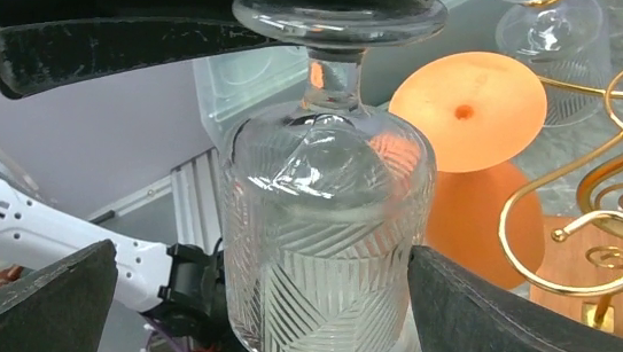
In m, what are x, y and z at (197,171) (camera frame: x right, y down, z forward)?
(-0.188, -0.007, 0.811)

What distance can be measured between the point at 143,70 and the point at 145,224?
24.8cm

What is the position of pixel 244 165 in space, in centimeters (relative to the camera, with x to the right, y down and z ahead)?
(-2.0, -0.3, 14.4)

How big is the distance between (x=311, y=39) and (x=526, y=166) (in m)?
0.546

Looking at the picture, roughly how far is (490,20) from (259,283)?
19.18 inches

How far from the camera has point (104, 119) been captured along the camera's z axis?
722 millimetres

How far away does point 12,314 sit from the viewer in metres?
0.088

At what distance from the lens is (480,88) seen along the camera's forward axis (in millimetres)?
262

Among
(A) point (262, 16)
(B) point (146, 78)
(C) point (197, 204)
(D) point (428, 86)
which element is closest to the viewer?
(A) point (262, 16)

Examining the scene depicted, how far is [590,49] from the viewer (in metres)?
0.337

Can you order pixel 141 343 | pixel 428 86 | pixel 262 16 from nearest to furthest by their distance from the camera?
pixel 262 16, pixel 428 86, pixel 141 343

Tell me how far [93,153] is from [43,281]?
0.715 meters

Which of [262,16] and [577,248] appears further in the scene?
[577,248]

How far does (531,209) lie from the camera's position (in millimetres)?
317

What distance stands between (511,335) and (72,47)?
0.135m

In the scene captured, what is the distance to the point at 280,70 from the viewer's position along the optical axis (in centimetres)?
54.5

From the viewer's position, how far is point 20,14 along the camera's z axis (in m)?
0.135

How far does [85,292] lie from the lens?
0.123 metres

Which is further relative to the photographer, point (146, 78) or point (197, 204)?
point (197, 204)

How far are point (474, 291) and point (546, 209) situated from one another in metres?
0.526

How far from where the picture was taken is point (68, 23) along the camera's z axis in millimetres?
138

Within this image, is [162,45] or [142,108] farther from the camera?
[142,108]

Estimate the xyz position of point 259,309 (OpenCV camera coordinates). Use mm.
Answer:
(-17, 42, 157)
